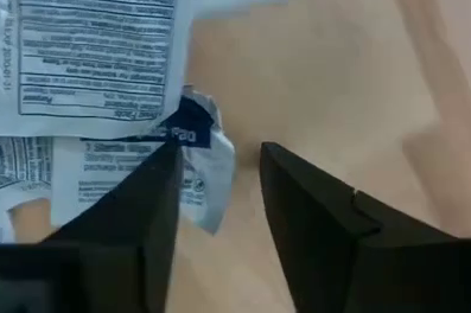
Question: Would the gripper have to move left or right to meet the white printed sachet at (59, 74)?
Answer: left

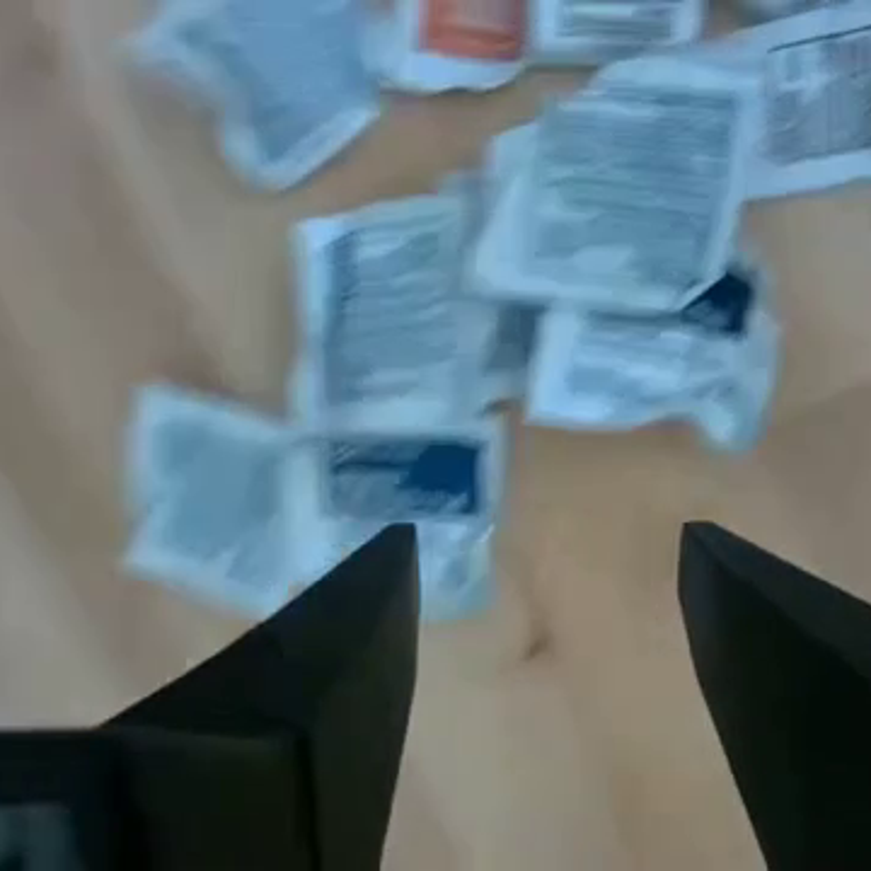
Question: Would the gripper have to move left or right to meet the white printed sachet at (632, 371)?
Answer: right

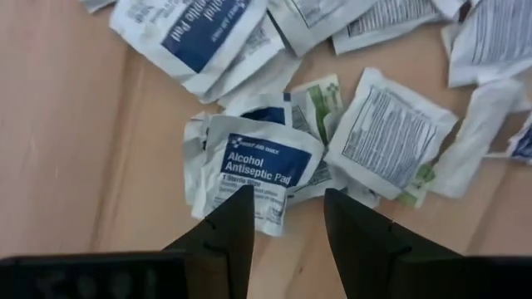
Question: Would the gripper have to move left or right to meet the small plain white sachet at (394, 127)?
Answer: right

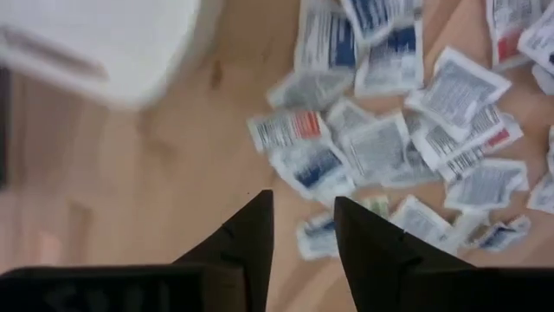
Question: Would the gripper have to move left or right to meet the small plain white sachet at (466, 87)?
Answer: right

